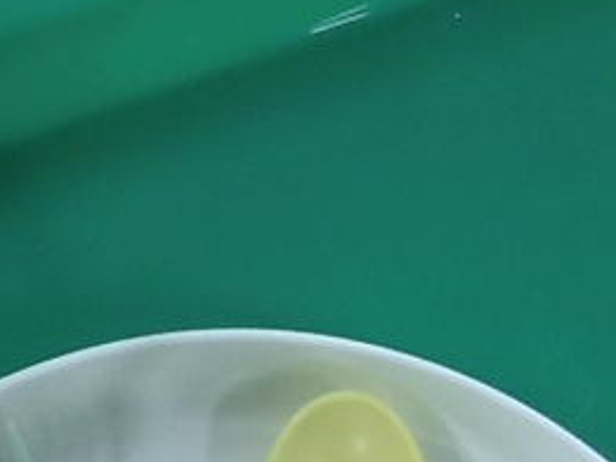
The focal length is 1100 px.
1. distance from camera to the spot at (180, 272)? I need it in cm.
18.9 centimetres
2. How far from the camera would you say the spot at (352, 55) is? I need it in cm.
19.6 centimetres
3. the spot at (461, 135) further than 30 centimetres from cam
No
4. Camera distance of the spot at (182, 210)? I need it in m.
0.190 metres
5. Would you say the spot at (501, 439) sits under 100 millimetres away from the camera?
No
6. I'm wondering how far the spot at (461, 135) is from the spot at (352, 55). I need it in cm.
2.4 centimetres
